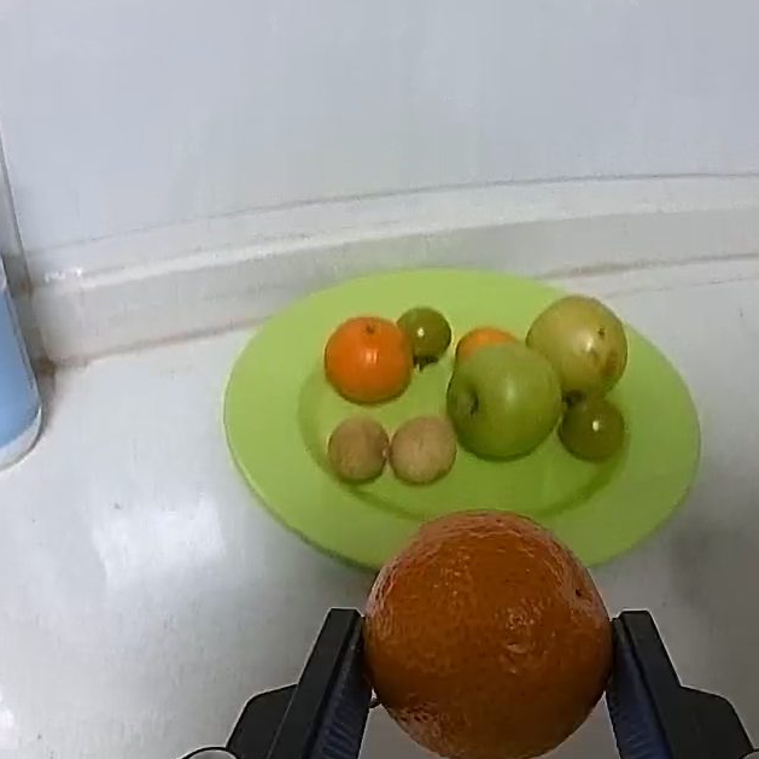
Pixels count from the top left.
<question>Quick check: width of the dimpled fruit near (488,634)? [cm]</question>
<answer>3.6 centimeters</answer>
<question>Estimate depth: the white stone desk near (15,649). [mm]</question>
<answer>235 millimeters</answer>
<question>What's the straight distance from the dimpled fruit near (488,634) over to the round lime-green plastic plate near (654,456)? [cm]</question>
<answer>24.5 centimeters</answer>
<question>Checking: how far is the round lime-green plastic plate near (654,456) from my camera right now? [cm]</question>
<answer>33.1 centimeters</answer>
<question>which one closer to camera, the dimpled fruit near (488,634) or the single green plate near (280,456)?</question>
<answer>the dimpled fruit</answer>
